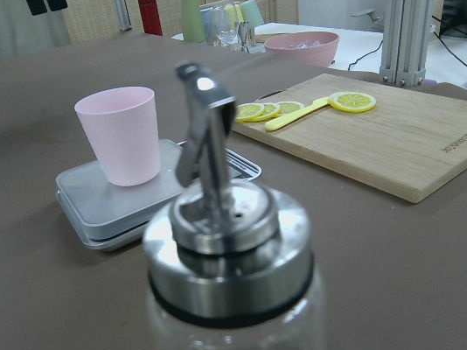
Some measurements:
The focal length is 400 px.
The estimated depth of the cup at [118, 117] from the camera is 0.36 metres.
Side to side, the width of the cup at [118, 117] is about 0.07 metres.
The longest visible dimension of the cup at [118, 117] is 0.10 metres.
